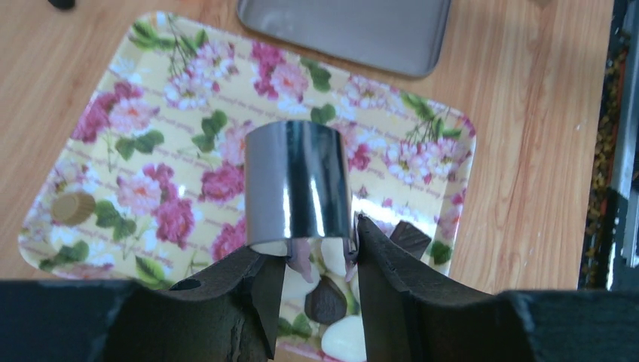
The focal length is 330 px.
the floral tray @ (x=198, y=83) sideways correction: left: 10.4 centimeters
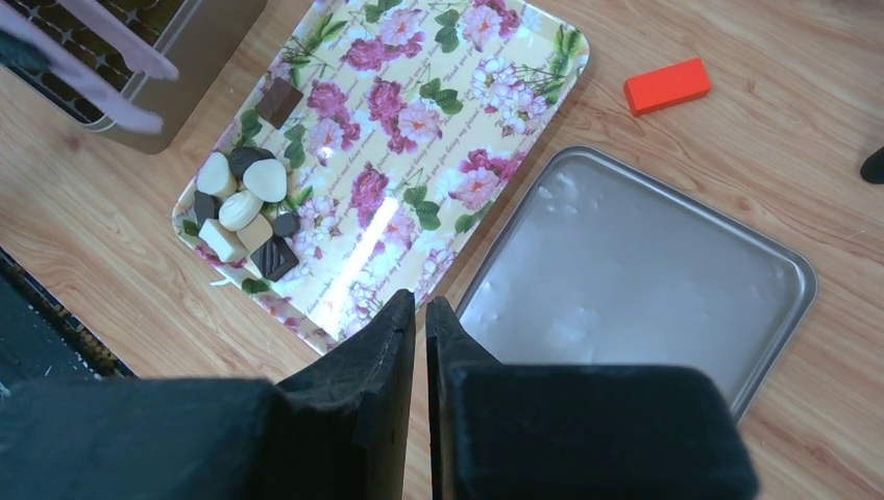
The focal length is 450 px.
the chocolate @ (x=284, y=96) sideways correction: left: 11.6 centimeters
